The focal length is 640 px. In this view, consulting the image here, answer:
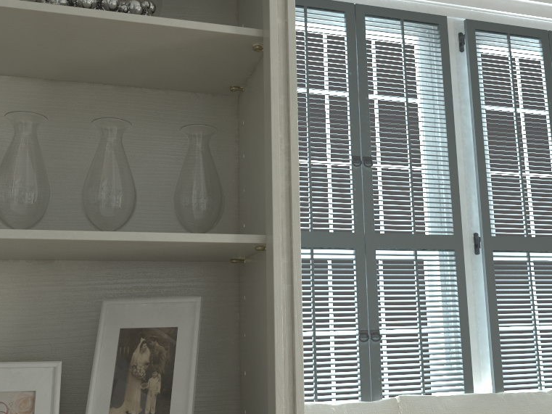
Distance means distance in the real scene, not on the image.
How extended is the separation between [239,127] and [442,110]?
145 cm

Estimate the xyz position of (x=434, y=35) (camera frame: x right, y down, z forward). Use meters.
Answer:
(0.69, -0.76, 2.80)

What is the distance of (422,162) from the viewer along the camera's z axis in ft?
8.84

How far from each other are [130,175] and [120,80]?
287mm

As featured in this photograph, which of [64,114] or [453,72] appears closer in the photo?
[64,114]

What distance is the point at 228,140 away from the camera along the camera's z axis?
5.10 feet

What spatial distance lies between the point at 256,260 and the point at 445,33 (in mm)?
1814

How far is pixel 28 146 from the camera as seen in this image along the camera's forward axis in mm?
1254

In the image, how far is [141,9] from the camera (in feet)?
4.22

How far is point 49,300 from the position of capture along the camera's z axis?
4.54 feet

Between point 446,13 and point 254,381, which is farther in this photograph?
point 446,13

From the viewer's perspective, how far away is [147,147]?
4.92ft

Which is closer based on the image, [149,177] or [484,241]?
[149,177]

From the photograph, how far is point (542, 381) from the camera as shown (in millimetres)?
2687

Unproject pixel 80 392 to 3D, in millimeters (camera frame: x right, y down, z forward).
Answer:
(-409, 389, 1366)

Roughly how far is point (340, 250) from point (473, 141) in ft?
2.48

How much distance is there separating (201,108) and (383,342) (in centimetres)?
139

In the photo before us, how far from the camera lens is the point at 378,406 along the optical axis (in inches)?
90.4

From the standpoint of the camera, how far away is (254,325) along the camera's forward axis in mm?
1338

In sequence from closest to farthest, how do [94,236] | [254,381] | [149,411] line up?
[94,236]
[149,411]
[254,381]

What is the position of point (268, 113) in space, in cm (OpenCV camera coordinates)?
(-1, -17, 120)

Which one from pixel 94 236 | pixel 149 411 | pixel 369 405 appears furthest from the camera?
pixel 369 405

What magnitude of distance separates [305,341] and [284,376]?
125cm
